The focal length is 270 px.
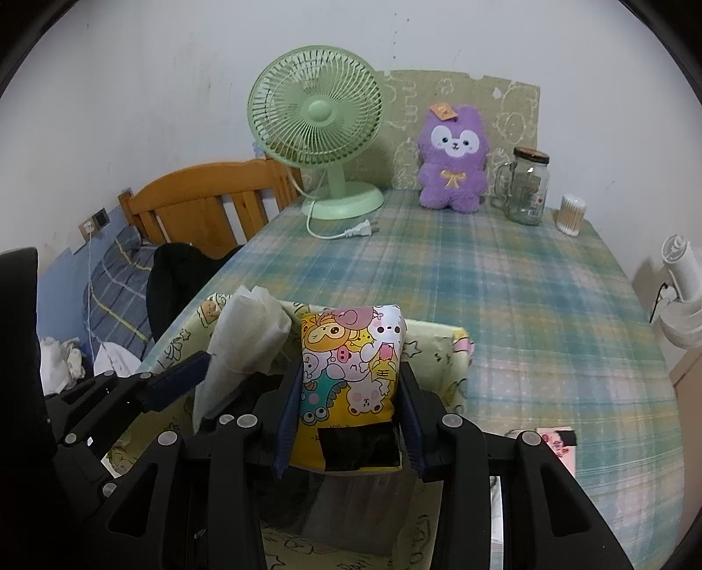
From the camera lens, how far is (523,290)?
0.969 feet

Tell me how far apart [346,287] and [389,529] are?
27.0 cm

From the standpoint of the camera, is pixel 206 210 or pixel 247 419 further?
pixel 206 210

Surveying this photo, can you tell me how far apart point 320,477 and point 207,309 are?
0.153m

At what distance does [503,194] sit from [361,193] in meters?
0.313

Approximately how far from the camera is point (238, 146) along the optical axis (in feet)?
1.956

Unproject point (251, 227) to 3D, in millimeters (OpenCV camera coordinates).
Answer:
(-292, -222, 756)

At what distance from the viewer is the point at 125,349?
0.612 meters

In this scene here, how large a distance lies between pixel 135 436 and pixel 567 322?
429 millimetres

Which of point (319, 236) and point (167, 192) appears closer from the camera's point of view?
point (319, 236)

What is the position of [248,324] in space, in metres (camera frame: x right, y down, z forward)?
(-0.052, 0.012, 0.132)

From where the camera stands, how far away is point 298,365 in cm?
11.2

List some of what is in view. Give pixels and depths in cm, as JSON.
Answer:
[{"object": "plaid-covered table", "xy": [505, 285], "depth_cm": 30.6}, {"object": "pale yellow cartoon-print fabric bin", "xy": [443, 347], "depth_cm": 14.8}, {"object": "cartoon-animal tissue pack", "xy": [351, 364], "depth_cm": 10.8}]

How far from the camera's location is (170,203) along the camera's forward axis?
77.9 centimetres

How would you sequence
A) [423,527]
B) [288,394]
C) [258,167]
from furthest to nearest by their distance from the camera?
1. [258,167]
2. [423,527]
3. [288,394]

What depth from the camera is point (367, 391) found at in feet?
0.329

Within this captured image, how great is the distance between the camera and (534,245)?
14.36 inches

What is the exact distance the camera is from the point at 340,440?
92 millimetres
